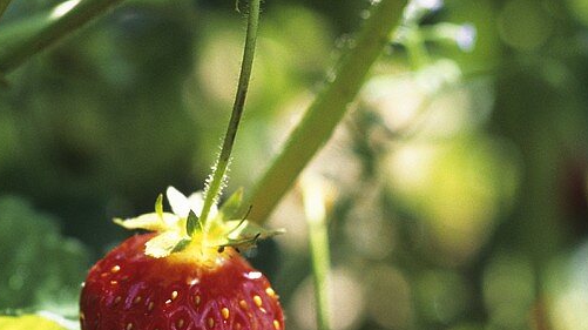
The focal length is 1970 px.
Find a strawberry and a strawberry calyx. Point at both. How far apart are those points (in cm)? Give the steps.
Strawberry: pixel (177, 327), depth ≈ 28.7 cm
Strawberry calyx: pixel (196, 227), depth ≈ 29.0 cm
Offset in the image plane ≈ 1.5 cm
Depth offset = 29.0 − 28.7 = 0.3 cm
Distance = √(offset in the image plane² + depth offset²) = √(1.5² + 0.3²) = 1.5 cm
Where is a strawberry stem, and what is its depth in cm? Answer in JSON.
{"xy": [247, 48], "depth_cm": 27.0}
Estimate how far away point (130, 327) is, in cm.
28.7
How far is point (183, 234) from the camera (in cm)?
29.4
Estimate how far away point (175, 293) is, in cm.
28.9
